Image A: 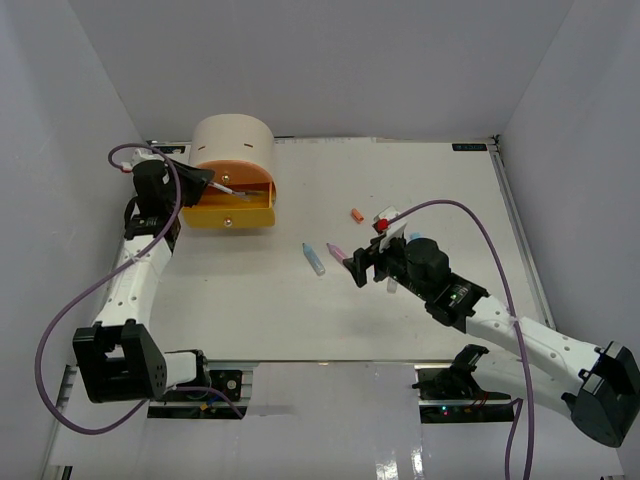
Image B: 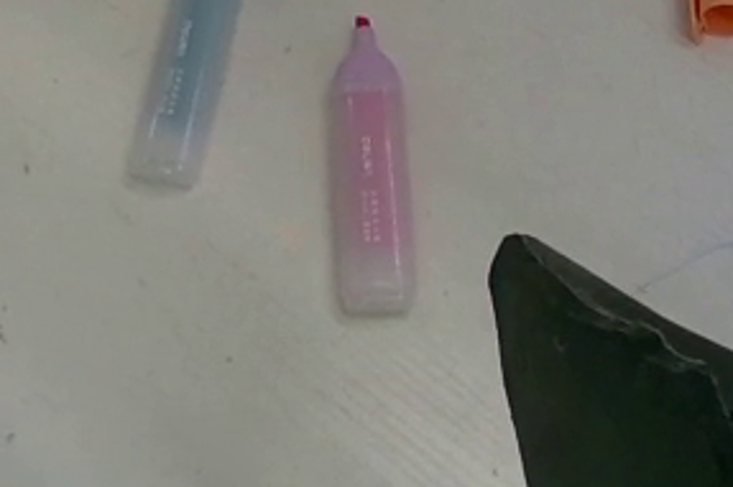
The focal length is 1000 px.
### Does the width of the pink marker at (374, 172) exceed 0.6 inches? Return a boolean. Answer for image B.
true

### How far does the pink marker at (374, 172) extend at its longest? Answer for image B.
Maybe 4.1 inches.

